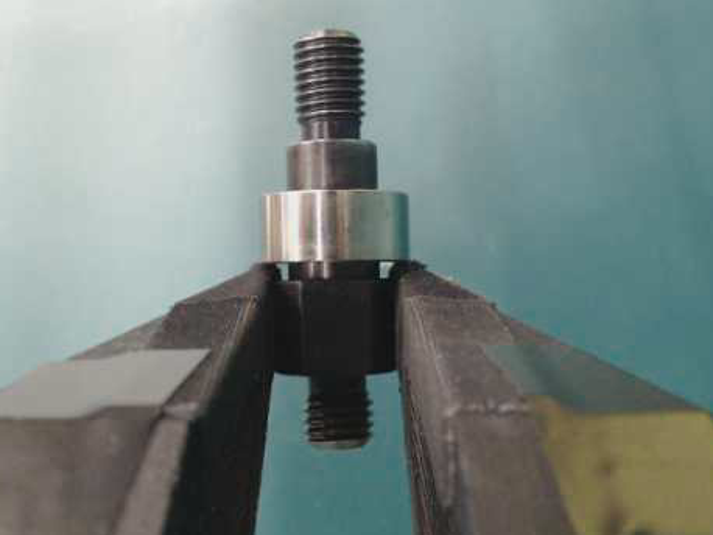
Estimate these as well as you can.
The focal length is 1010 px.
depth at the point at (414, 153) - 24.4 centimetres
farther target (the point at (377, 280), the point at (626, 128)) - the point at (626, 128)
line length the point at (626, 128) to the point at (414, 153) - 5.1 centimetres
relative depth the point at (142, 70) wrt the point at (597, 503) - 18.6 centimetres
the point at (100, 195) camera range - 24.8 centimetres
